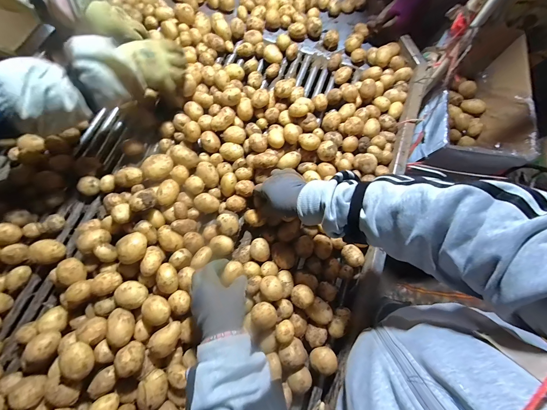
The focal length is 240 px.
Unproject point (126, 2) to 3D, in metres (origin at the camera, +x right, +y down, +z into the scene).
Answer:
(-0.438, -0.602, 0.720)

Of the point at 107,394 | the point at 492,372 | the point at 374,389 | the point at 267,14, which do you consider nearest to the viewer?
the point at 492,372

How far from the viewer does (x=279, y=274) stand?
1.680 ft

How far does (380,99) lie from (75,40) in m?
0.668

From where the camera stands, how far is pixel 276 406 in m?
0.354

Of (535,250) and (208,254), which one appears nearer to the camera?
(535,250)

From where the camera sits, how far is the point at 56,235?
0.548 meters

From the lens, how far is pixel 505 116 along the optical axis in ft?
2.243

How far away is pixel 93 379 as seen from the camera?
0.427 m

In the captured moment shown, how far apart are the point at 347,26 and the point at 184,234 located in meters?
0.796

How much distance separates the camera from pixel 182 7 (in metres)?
0.672

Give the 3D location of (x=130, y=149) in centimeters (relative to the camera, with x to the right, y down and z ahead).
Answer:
(-34.5, -13.4, 58.3)

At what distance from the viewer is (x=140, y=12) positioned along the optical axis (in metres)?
0.715

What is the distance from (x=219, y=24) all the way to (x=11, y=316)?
0.869 metres

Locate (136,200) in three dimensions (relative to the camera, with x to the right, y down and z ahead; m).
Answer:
(-0.275, -0.010, 0.484)

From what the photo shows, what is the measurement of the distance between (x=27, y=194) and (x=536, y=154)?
1.233 metres

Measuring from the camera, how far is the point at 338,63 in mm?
691

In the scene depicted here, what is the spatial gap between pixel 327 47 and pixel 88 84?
62.6 cm

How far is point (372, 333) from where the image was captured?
1.301ft

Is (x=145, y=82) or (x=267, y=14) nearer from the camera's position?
(x=145, y=82)

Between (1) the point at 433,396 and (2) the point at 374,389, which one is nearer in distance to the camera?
(1) the point at 433,396

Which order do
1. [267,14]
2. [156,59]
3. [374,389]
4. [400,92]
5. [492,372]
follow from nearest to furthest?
1. [492,372]
2. [374,389]
3. [156,59]
4. [400,92]
5. [267,14]

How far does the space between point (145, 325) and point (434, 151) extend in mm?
798
